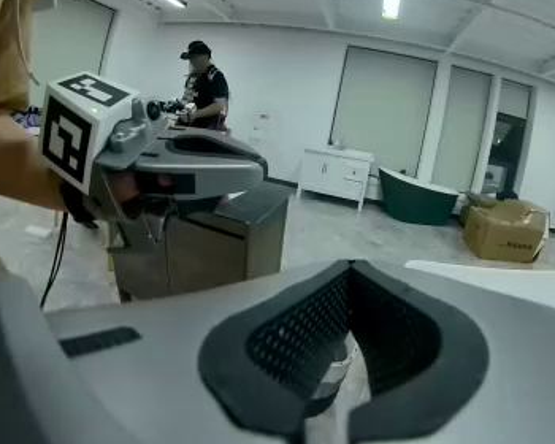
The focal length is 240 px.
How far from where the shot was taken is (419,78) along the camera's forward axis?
9.198 feet

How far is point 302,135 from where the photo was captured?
3776mm

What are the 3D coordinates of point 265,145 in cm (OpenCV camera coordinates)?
(-23.3, -125.1, 394.4)

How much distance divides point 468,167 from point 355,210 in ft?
6.70

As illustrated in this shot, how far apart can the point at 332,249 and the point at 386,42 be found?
3.25 meters

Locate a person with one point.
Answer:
(200,92)

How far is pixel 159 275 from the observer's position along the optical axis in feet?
3.85

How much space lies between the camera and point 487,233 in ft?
6.48

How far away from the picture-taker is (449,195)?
2.73m

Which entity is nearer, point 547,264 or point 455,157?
point 547,264

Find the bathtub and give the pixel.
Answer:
(546,298)

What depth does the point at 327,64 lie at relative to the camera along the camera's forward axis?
3.23 m

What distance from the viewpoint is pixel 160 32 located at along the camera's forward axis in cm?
409.7

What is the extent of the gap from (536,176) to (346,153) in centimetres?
332.8

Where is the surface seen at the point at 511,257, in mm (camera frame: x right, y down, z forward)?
(2496, 606, 1951)

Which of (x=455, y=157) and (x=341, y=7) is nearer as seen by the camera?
(x=341, y=7)

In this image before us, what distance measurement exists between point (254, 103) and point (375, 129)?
6.930 feet

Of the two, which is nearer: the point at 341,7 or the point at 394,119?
the point at 341,7

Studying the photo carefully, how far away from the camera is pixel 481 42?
6.166 ft
